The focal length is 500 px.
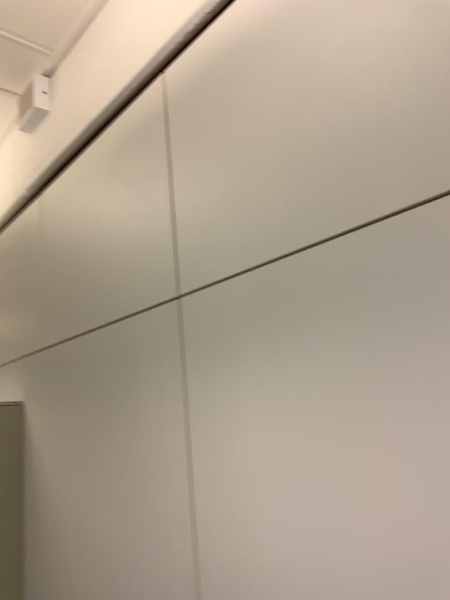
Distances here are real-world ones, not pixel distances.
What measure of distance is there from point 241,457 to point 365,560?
421mm

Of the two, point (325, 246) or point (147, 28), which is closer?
point (325, 246)

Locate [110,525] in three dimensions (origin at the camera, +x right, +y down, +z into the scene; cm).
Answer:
(-42, 86, 186)

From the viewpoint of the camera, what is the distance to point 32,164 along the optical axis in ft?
9.63

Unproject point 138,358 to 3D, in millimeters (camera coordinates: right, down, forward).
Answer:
(-312, 237, 1819)

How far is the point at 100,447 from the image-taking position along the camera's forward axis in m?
1.98

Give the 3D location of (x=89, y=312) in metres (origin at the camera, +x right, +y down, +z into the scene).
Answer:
(-0.58, 0.08, 2.17)

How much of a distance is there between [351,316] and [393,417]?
231 millimetres

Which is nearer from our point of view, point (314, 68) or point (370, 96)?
point (370, 96)

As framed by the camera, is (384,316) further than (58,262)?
No

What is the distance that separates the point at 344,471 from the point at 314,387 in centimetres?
19

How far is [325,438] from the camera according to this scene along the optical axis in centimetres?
114

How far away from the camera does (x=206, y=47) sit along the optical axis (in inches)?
65.6

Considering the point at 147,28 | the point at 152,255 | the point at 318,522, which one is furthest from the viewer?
the point at 147,28

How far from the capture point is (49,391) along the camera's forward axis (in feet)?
7.93

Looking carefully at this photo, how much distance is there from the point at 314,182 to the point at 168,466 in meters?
1.00

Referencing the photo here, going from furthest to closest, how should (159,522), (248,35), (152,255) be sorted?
(152,255) → (159,522) → (248,35)

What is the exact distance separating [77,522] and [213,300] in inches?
48.0

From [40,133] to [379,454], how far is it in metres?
2.60

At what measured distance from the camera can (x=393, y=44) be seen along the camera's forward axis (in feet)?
3.62

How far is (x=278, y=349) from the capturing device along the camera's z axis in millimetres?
1283

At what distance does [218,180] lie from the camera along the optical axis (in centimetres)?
155

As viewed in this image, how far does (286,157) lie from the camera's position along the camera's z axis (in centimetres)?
134
